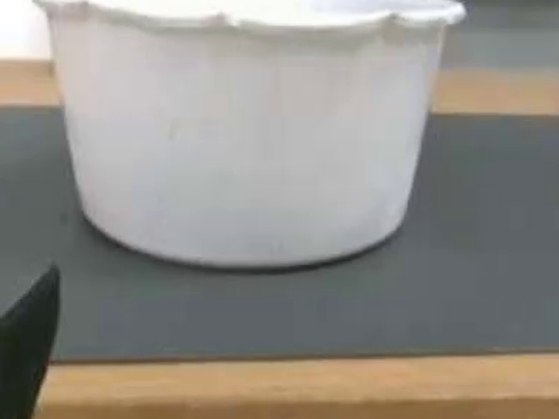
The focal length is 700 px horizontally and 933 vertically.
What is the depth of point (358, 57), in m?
0.325
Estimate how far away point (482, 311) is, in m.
0.343
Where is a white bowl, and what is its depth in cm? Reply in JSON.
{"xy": [244, 109], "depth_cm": 32.0}
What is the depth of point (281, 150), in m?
0.333
